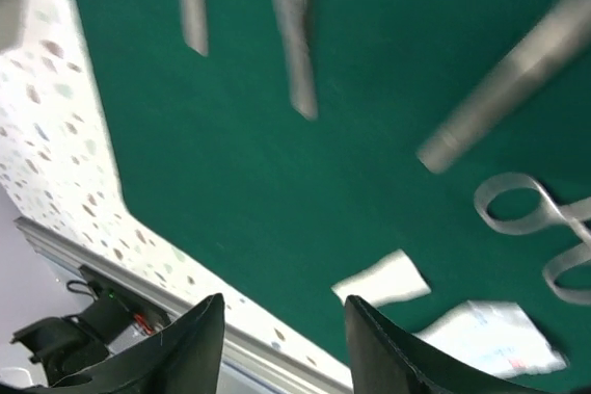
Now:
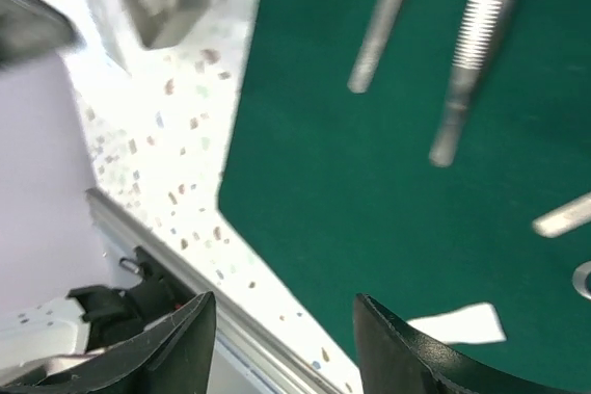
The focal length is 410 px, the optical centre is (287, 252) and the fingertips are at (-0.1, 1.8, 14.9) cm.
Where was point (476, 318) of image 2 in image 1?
[399, 272]
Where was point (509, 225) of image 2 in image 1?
[396, 165]
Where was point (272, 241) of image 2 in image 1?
[189, 234]
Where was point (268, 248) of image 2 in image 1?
[187, 242]
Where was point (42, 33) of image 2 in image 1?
out of view
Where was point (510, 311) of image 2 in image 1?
[425, 256]
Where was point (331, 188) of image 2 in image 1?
[217, 166]
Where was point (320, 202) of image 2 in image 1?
[213, 183]
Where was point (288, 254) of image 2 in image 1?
[207, 243]
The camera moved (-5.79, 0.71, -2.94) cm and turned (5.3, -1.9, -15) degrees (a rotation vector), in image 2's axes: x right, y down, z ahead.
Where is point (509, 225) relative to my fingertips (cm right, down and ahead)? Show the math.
Match in image 1: (396, 165)
Lens distortion: small
Corrected for the turn = (396, 165) rotated by (-5.3, 1.9, 15) degrees = (423, 236)
Disparity in x = 423 − 509 = -86 px
Pixels from centre = 423 − 287 = 136 px
Depth = (focal length × move right − pixels from centre × move ahead) / disparity = (410 × (-5.79) − 136 × (-2.94)) / (-86) = (-2373.9 − (-399.84)) / (-86) = -1974.06 / (-86) = 23.0 cm
Right of the camera = (x − centre x) × depth / focal length = (509 − 287) × 23.0 / 410 = 12.5 cm
Down from the camera = (y − centre y) × depth / focal length = (225 − 252) × 23.0 / 410 = -1.5 cm
Offset = (right, down, depth) − fingertips = (12.5, -1.5, 23.0) − (-0.1, 1.8, 14.9) = (12.6, -3.3, 8.1) cm
Is that point where the fingertips would close? no
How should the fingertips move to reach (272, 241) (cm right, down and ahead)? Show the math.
Match in image 1: (189, 234)
Lens distortion: small
Corrected for the turn = (189, 234) rotated by (-5.3, 1.9, 15) degrees = (206, 249)
Disparity in x = 206 − 272 = -66 px
Pixels from centre = 206 − 287 = -81 px
Depth = (focal length × move right − pixels from centre × move ahead) / disparity = (410 × (-5.79) − (-81) × (-2.94)) / (-66) = (-2373.9 − 238.14) / (-66) = -2612.04 / (-66) = 39.6 cm
Right of the camera = (x − centre x) × depth / focal length = (272 − 287) × 39.6 / 410 = -1.4 cm
Down from the camera = (y − centre y) × depth / focal length = (241 − 252) × 39.6 / 410 = -1.1 cm
Offset = (right, down, depth) − fingertips = (-1.4, -1.1, 39.6) − (-0.1, 1.8, 14.9) = (-1.3, -2.9, 24.7) cm
Is that point where the fingertips would close? no
